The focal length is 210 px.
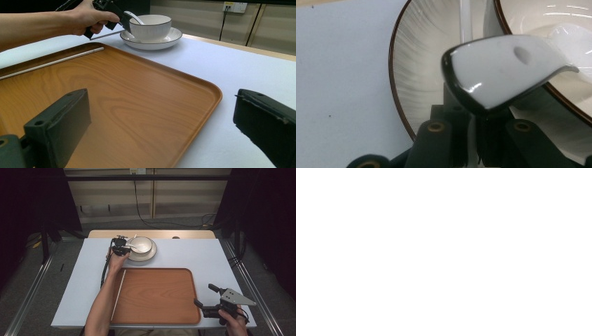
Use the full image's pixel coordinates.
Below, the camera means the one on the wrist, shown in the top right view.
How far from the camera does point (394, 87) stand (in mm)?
103

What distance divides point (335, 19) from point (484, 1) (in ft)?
0.377

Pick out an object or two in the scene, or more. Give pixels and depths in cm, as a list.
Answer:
- white ceramic soup spoon (512,68): 4.8 cm

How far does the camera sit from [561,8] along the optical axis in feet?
0.405

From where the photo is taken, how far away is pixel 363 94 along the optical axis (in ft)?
0.438

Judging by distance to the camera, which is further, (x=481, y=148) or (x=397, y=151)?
(x=397, y=151)

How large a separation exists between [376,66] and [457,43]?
58mm

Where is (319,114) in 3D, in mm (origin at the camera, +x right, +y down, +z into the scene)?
(-75, 18, 126)

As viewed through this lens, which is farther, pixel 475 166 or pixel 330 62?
pixel 330 62

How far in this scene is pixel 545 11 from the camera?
4.91 inches

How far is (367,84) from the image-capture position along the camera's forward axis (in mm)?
136

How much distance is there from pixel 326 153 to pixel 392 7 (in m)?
0.115

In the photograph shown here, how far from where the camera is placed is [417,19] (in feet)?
0.438

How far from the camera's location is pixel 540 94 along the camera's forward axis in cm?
6.4

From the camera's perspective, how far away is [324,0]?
0.198 meters

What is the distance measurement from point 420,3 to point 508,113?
0.312 ft

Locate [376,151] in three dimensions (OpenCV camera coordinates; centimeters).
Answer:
(-3.8, 3.8, 11.9)

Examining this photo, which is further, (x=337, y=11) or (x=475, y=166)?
(x=337, y=11)
